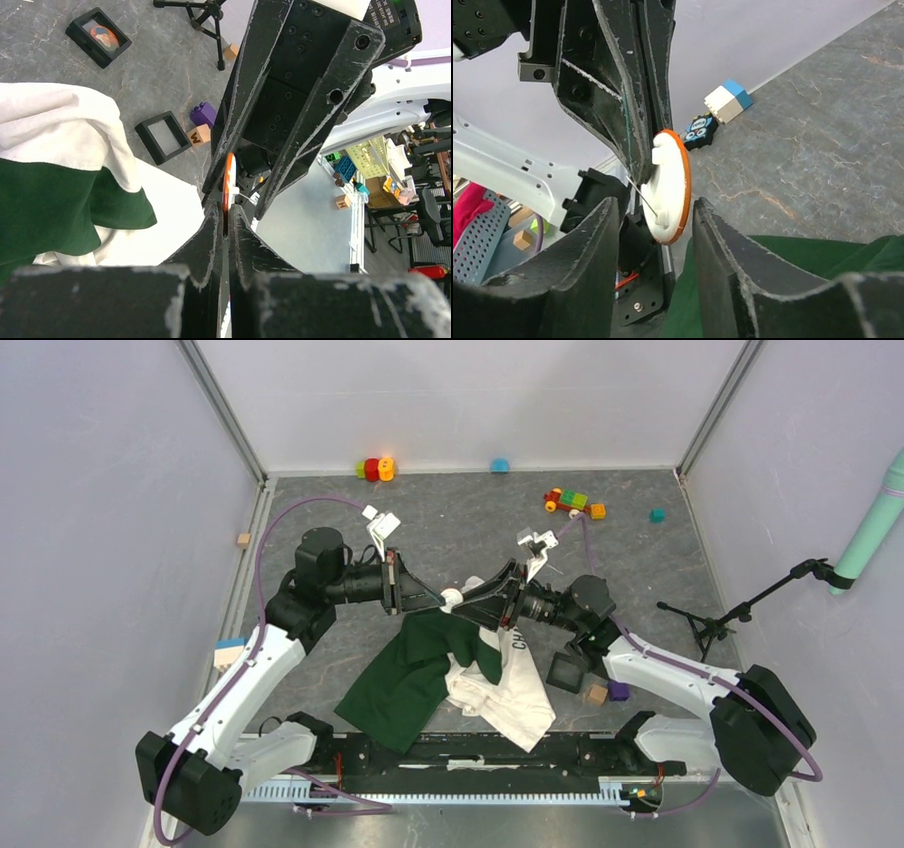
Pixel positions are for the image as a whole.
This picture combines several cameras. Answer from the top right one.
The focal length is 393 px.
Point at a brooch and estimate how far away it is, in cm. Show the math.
Pixel: (673, 180)
Edges: (665, 129), (665, 244)
Size in pixels = 244 − 129 = 115 px
Actual size ≈ 4.3 cm
Depth = focal length × actual size ÷ size in pixels = 393 × 4.3 ÷ 115 = 14.7 cm
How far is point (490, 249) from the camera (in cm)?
82.1
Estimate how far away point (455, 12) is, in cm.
27.8
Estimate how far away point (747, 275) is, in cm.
7.6
